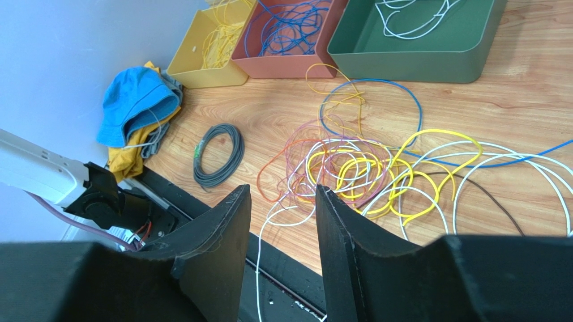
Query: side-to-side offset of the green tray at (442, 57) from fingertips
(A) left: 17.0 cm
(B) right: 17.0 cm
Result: B
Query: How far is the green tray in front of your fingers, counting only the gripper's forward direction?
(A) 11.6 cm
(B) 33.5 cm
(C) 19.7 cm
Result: C
